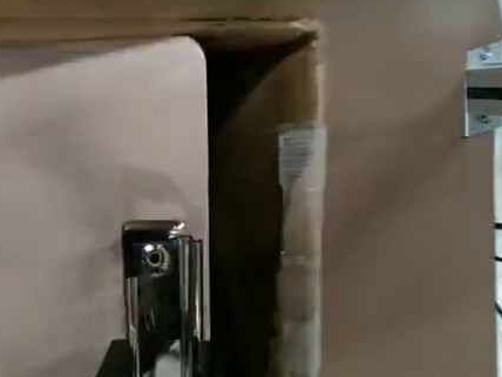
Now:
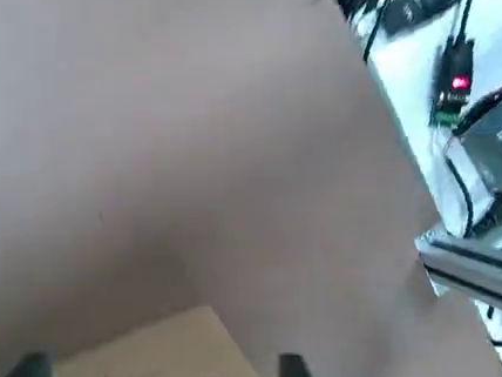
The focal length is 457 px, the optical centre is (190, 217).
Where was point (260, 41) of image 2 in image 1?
out of view
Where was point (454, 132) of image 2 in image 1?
out of view
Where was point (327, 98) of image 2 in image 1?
out of view
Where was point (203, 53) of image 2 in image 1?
out of view
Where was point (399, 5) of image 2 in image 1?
out of view
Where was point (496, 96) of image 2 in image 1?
out of view
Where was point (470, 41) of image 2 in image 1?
out of view
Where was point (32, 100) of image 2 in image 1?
out of view
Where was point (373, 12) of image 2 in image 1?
out of view
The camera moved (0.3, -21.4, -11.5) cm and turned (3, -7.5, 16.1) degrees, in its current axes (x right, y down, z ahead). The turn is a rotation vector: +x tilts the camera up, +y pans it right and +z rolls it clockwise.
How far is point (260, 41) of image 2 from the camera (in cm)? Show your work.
Same point in image 1: out of view, so can't triangulate
Estimated depth ≈ 42.5 cm
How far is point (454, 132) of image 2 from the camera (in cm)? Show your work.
Same point in image 1: out of view, so can't triangulate
Estimated depth ≈ 48.4 cm
